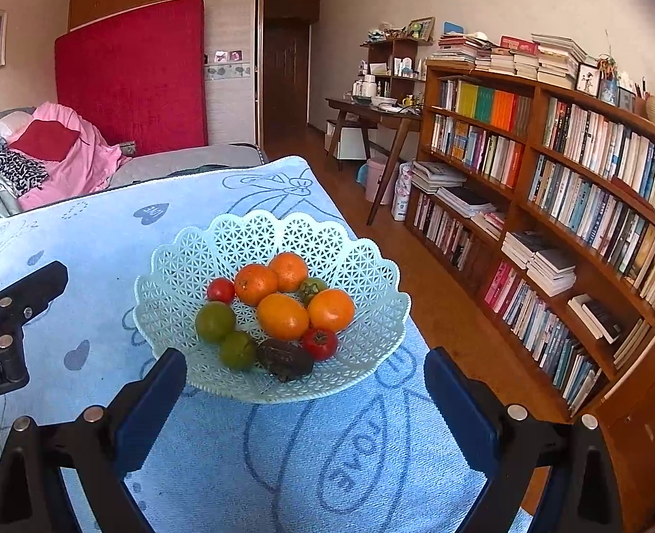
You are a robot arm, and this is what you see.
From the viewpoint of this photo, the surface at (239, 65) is two hundred seventy-two centimetres away.
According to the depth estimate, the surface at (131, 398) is seven centimetres from the camera.
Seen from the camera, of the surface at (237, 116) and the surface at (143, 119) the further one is the surface at (237, 116).
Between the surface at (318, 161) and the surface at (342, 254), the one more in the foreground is the surface at (342, 254).
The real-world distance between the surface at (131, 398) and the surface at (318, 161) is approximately three hundred thirty-one centimetres.
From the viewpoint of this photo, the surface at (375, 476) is sixteen centimetres away.
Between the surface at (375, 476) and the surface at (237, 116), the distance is three hundred fifty-seven centimetres.
